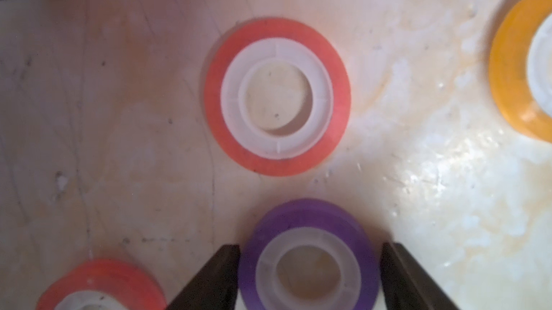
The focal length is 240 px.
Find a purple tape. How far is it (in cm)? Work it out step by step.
Pixel: (306, 213)
Opposite edges: (238, 268), (378, 268)
Size in pixels = 378 - 238 = 140 px
Physical size ≈ 5.2 cm
Distance = focal length × physical size / size in pixels = 240 × 5.2 / 140 = 8.9 cm
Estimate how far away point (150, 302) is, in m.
0.098
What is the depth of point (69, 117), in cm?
9.6
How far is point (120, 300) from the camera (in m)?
0.096
